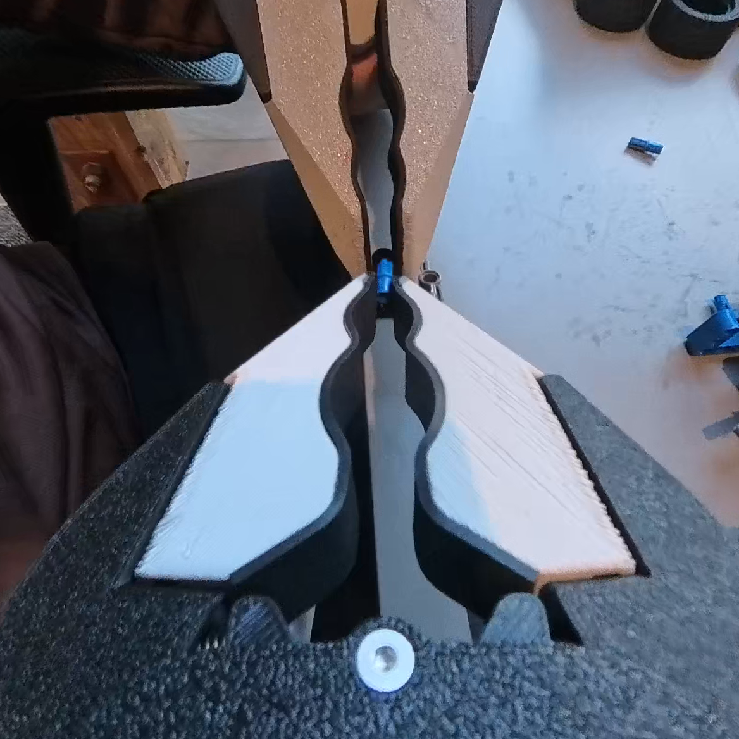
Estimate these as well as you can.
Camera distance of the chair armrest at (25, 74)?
28.6 cm
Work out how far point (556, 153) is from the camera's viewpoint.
24.1 cm
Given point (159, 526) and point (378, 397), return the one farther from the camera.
point (378, 397)
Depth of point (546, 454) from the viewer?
8.1 cm
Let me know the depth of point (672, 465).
17.9 cm
